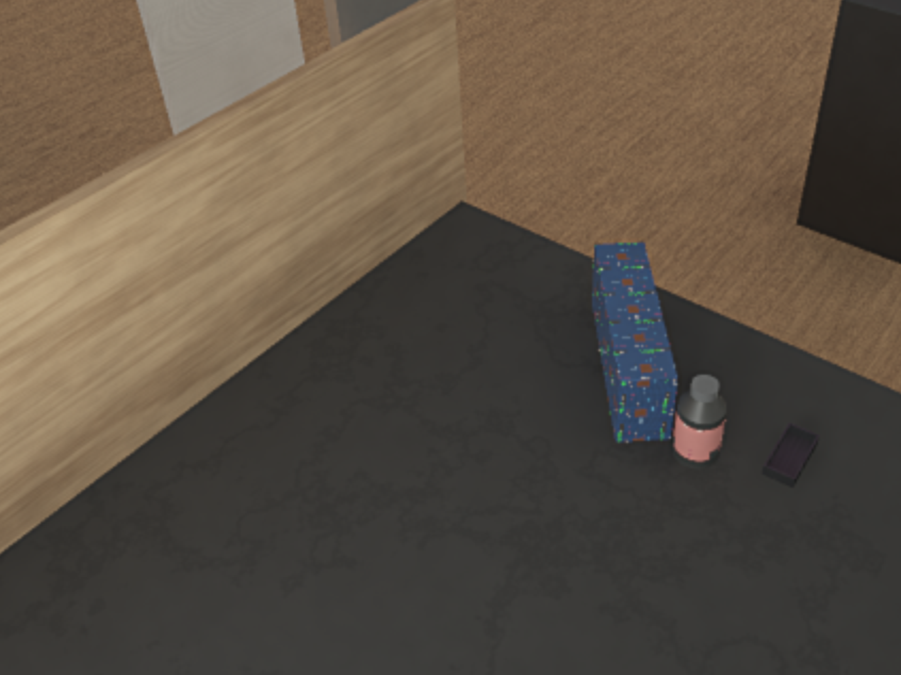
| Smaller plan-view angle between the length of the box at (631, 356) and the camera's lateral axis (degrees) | 89° |
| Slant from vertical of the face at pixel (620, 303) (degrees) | 90° |
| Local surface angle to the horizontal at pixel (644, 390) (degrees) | 88° |
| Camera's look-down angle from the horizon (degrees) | 43° |
